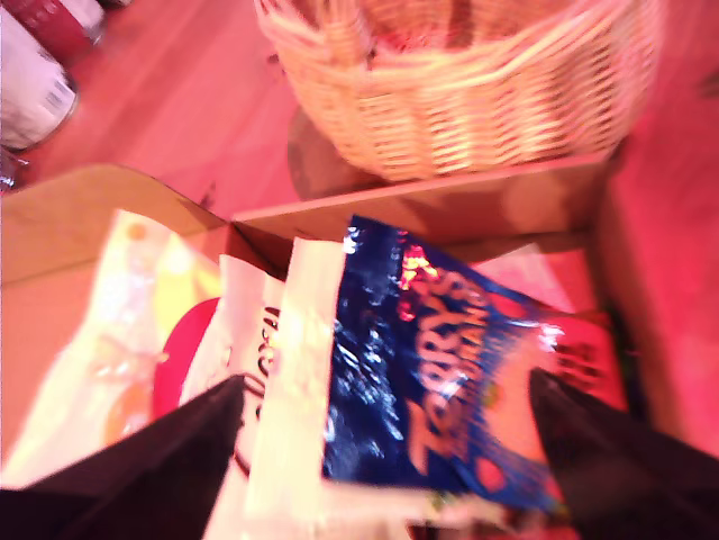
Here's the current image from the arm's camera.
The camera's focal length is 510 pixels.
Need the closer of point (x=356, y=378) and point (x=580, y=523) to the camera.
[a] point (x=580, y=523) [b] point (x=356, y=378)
[a] point (x=580, y=523)
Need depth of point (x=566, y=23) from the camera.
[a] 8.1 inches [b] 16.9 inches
[a] 8.1 inches
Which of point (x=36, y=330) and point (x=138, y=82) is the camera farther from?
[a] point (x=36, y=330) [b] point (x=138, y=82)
[b] point (x=138, y=82)
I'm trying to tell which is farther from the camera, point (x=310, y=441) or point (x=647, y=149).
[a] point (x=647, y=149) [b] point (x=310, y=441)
[a] point (x=647, y=149)
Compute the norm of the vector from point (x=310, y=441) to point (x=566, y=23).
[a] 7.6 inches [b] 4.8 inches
[a] 7.6 inches
